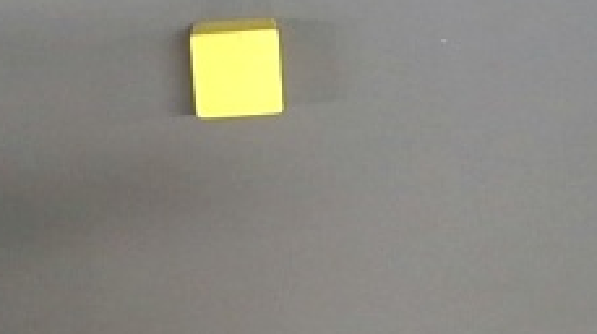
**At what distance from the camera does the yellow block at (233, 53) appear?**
Approximately 56.6 centimeters

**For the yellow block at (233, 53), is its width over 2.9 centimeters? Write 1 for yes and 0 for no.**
1

